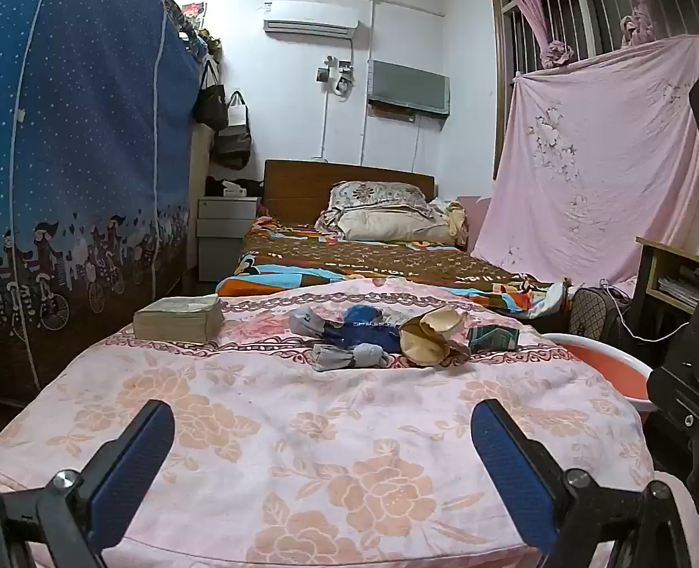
Input: Which is further off, point (505, 193) or point (438, 450)? Answer in JSON.
Output: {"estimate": "point (505, 193)"}
Input: How far does point (314, 265) lie from the point of view of this shot, in m? Answer in JSON.
Output: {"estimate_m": 1.21}
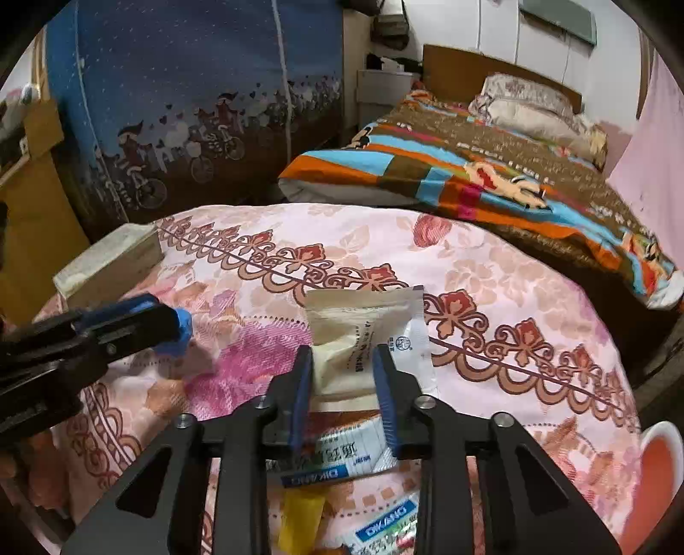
Input: Which is further off, point (227, 185) or point (317, 268)? Answer in JSON.
Output: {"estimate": "point (227, 185)"}
Input: How far does point (378, 375) lie from the point of view of this shot, in m? Answer in JSON.
Output: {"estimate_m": 0.10}
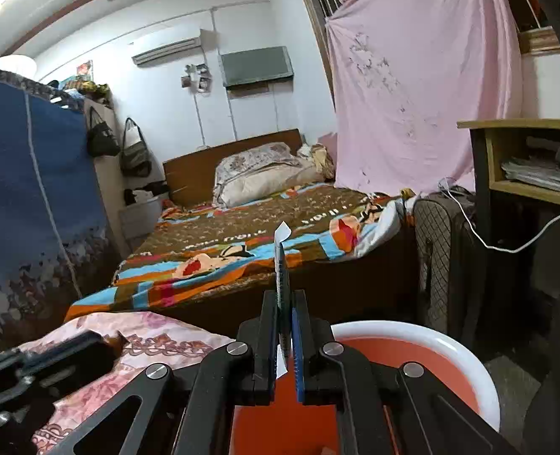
Input: Which is further off, point (210, 28) or point (133, 324)? Answer in JSON.
Output: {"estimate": "point (210, 28)"}
Input: How far does point (85, 97) lie from the point of view of this shot, in m? Answer in JSON.
Output: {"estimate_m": 1.48}
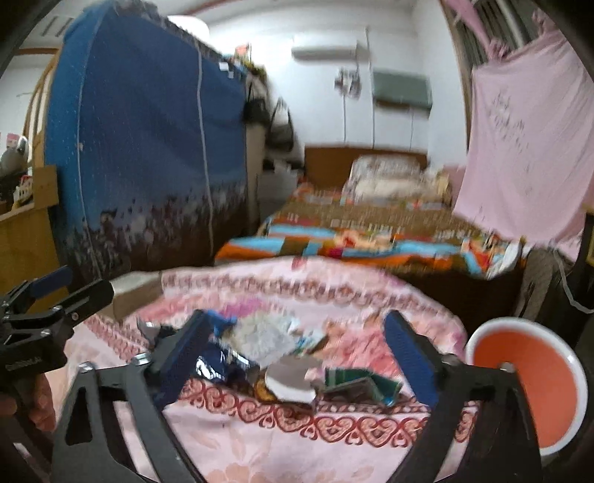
Input: Which is further off, point (388, 194) or point (330, 297)? Answer in JSON.
Output: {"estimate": "point (388, 194)"}
Input: How far does point (296, 283) lie from the point of view of this shot, in m? Answer in JSON.
Output: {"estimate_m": 0.32}
